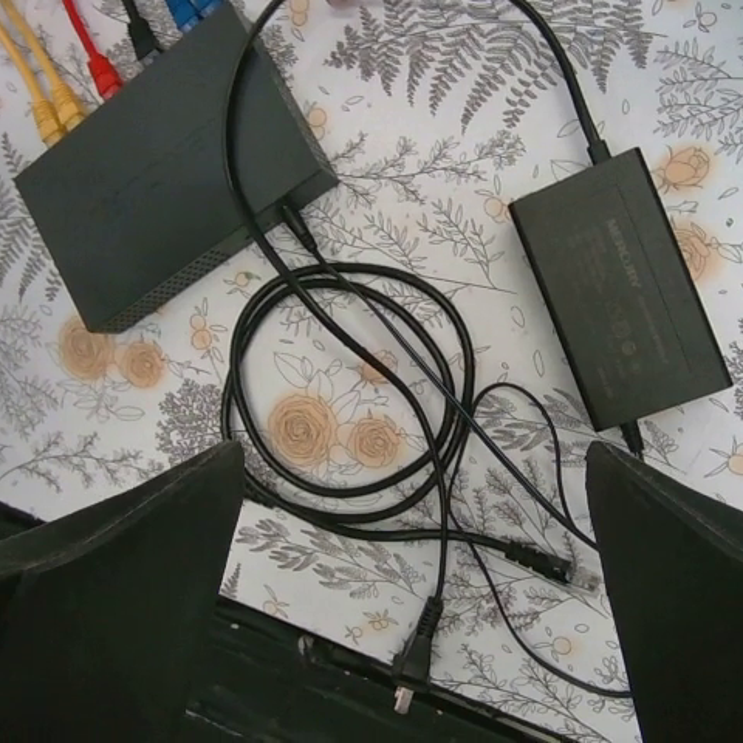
Depth-wise, the black power adapter or the black plug @ [141, 31]: which comes first? Format: JSON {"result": "black power adapter"}
Before I pick it up, is the black power adapter wider than 2.5 cm? Format: JSON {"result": true}
What's the depth to the loose plug @ [550, 562] (centimeters)? A rough figure will do. Format: JSON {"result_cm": 29}
I need the length of the black power adapter. Use centimeters. A rough figure will do. Format: JSON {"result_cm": 10}
